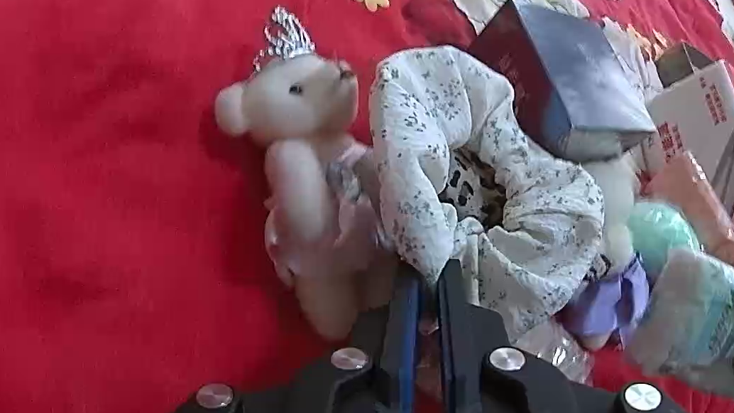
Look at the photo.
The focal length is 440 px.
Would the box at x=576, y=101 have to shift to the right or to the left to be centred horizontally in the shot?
left

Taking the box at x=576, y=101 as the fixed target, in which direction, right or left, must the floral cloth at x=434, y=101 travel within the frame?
right

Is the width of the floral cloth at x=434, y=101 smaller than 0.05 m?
no

